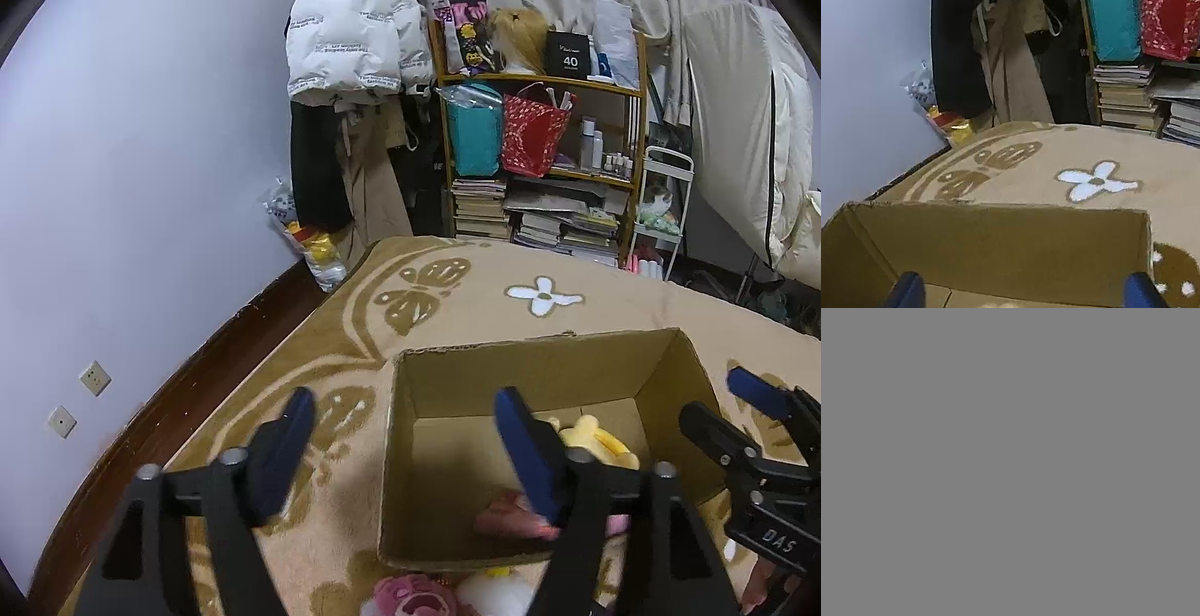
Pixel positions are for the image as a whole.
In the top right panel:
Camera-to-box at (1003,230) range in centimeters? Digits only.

22.1

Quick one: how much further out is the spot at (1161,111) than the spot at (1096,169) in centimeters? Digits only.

61.4

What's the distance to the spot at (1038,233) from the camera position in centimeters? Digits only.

21.3

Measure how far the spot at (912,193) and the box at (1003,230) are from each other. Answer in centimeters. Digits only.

31.9

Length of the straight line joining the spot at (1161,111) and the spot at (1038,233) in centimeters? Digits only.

98.4

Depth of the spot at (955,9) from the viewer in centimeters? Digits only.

102.7

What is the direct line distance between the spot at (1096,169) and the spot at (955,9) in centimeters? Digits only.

82.7

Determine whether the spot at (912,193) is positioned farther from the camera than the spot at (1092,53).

No

